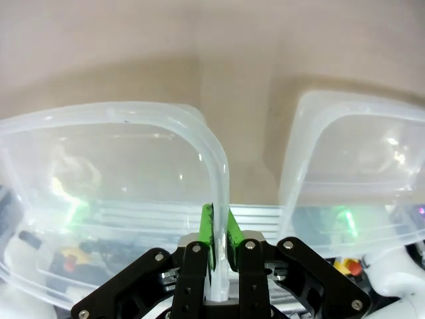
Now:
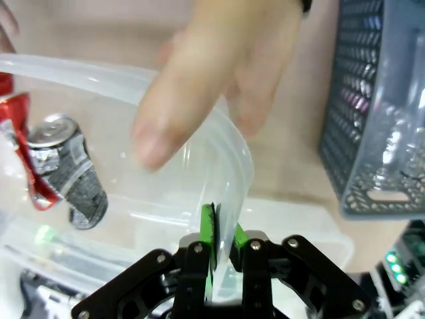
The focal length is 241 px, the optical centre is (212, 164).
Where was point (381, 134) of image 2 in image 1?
out of view
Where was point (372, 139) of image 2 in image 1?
out of view
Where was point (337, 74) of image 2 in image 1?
out of view
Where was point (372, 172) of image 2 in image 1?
out of view
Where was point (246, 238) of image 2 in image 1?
on the gripper
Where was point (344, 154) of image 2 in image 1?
out of view
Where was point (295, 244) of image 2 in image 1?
on the gripper
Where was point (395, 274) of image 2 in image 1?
out of view
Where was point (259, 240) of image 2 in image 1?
on the gripper
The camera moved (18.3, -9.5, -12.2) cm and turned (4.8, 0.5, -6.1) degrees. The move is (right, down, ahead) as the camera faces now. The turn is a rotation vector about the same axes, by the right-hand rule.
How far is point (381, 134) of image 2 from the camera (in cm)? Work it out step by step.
Match in image 1: out of view, so can't triangulate
Depth ≈ 30.6 cm
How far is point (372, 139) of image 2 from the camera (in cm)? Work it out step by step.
Match in image 1: out of view, so can't triangulate
Depth ≈ 31.3 cm
